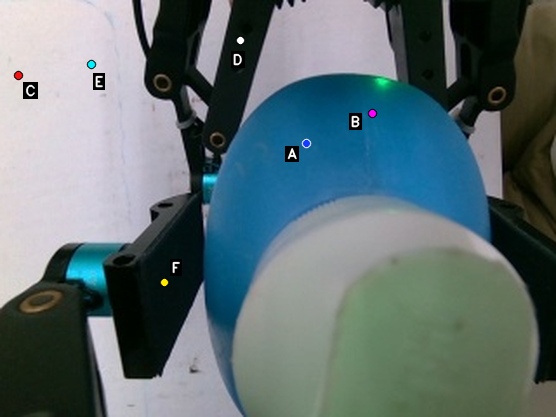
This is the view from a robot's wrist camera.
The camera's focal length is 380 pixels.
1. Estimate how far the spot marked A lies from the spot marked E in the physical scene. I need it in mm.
287 mm
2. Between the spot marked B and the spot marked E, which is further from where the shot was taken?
Probably the spot marked E.
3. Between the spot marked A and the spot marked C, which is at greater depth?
The spot marked C is more distant.
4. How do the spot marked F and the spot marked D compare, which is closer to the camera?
It's the spot marked F.
